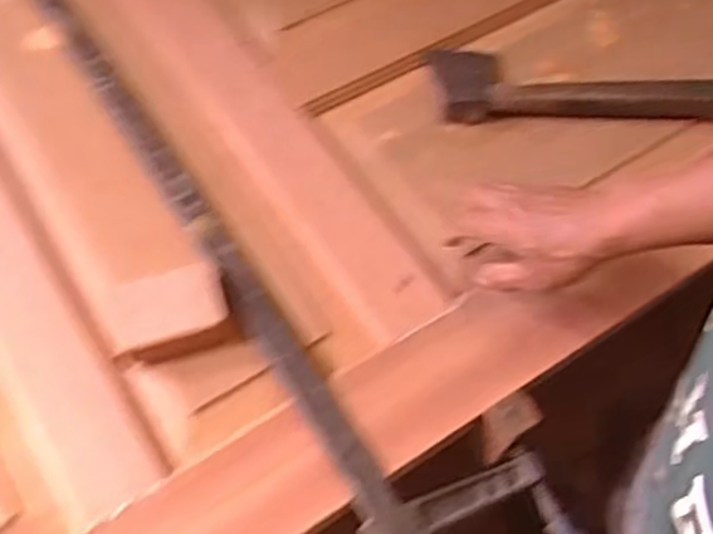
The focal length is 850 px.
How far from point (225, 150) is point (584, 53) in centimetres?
41.3

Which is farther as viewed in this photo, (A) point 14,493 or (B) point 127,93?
(B) point 127,93

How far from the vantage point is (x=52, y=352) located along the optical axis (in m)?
0.754

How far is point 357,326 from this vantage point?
2.542ft

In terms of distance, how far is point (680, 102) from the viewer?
0.882 metres

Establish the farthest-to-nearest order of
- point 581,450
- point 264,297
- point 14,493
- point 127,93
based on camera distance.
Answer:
1. point 581,450
2. point 127,93
3. point 264,297
4. point 14,493

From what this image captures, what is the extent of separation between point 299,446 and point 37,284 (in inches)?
11.22

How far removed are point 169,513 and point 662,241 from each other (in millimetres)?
439

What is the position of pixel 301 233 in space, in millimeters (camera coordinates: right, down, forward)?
(-53, -33, 815)

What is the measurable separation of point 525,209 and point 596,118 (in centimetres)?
25.2

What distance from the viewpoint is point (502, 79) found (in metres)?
0.878

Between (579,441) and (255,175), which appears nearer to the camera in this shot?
(255,175)

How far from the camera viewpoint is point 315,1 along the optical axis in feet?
3.148

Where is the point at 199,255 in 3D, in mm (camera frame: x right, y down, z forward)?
(-142, -10, 778)

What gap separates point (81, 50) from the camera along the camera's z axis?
35.52 inches

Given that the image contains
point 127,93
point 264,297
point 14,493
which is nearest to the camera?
point 14,493

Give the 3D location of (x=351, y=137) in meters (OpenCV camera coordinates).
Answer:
(-0.005, -0.135, 0.880)

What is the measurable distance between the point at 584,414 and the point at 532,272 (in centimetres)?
81.7

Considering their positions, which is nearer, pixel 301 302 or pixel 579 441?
pixel 301 302

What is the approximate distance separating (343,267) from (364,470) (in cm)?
20.1

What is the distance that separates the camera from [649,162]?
86.9 centimetres

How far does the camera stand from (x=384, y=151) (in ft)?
2.867

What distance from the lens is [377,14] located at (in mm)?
956
